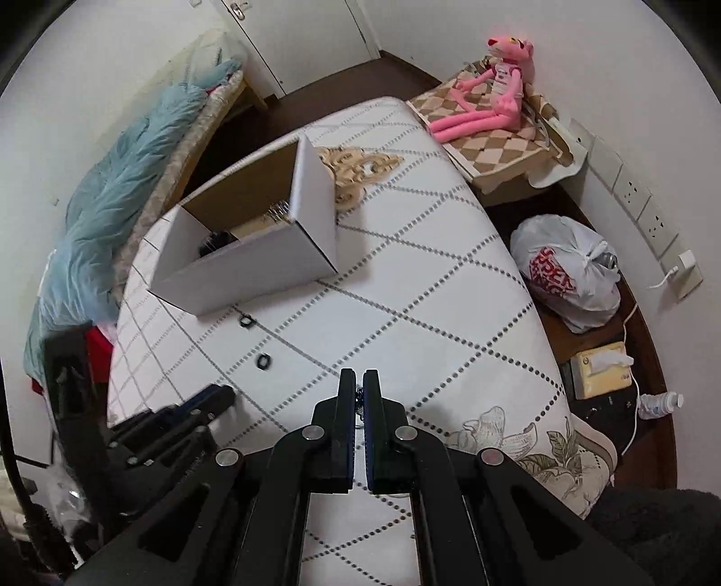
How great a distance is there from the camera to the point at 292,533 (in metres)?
0.040

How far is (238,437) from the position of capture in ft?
0.648

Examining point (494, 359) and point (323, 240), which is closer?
point (494, 359)

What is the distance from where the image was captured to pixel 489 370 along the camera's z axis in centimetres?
15.6

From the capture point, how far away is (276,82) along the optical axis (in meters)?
1.653

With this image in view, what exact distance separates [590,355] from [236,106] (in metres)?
2.709

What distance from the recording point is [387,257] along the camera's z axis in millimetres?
218

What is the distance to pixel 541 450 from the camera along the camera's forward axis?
12.3cm

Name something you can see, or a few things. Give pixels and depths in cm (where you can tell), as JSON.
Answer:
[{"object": "white plastic bag", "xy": [568, 271], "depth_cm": 39.1}, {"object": "silver chain", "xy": [359, 397]}, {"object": "pink plush toy", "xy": [496, 90], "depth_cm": 47.3}, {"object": "tissue box", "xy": [600, 370]}]

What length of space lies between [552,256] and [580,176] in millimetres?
287

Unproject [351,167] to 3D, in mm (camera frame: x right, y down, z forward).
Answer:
(-7, -156, 285)

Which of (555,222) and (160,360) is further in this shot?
(555,222)

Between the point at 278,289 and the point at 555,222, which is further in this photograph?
the point at 555,222

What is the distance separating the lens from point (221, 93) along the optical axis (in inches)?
41.90

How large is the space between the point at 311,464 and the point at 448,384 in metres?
0.118

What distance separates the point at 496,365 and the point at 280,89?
2.533 metres

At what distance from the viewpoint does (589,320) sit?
0.446m

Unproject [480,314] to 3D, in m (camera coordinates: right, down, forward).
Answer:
(0.081, 0.005, 0.173)
